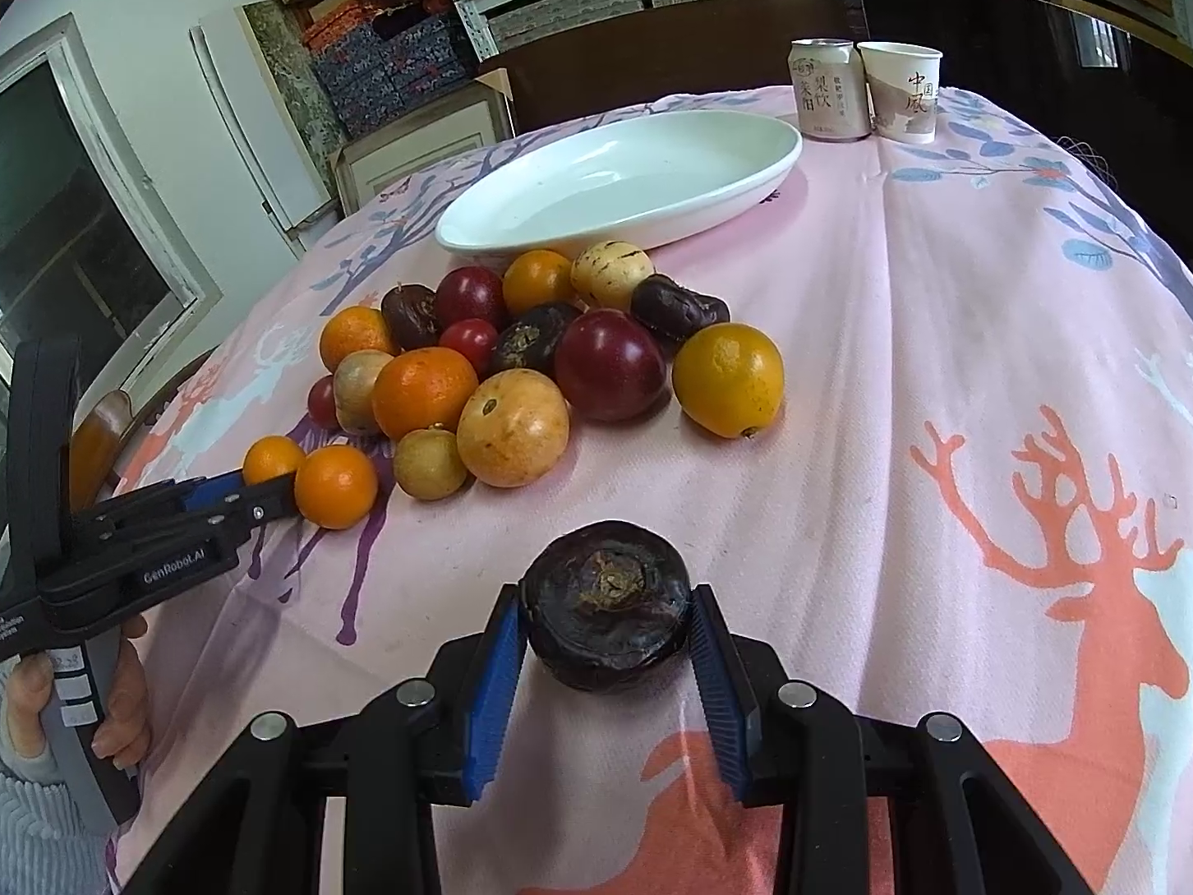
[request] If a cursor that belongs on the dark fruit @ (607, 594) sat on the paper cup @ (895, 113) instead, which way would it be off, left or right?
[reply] right
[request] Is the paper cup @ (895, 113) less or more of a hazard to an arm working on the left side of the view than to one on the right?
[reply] less
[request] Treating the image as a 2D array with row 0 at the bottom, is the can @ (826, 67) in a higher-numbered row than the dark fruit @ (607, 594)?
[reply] yes
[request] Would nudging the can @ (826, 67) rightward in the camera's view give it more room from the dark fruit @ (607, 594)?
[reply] yes
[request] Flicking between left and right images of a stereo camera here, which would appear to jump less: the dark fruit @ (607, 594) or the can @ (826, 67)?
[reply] the can
